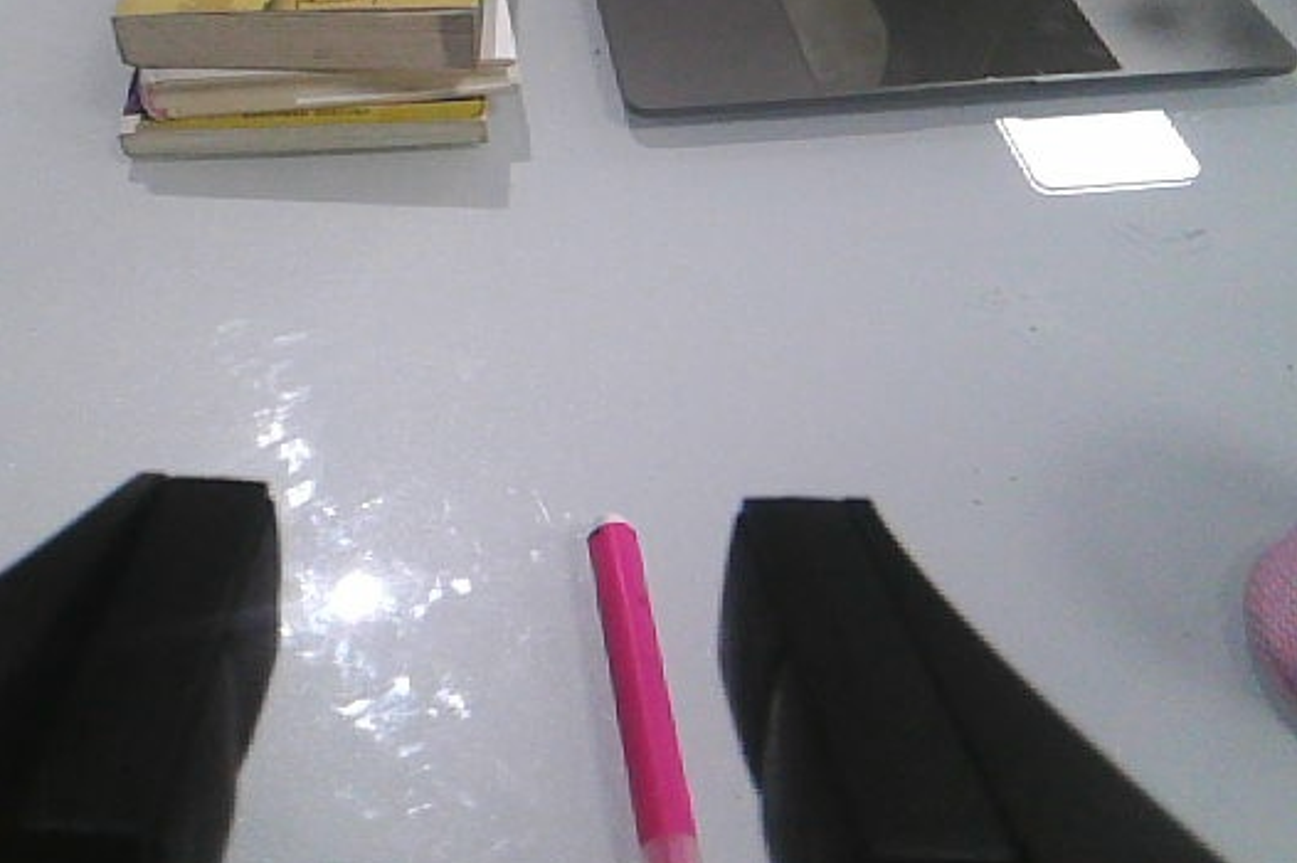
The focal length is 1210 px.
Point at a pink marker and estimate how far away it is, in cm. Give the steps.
Position in the image: (642, 706)
Opposite edges: (619, 735), (677, 723)
Apparent span = √((677 − 619)² + (735 − 723)²) = 59 px
Physical span ≈ 1.6 cm
Distance from the camera = focal length × physical span ÷ apparent span = 1210 × 1.6 ÷ 59 = 32.8 cm
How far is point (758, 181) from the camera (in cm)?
50.1
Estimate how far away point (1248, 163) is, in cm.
50.5
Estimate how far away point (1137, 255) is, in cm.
47.0
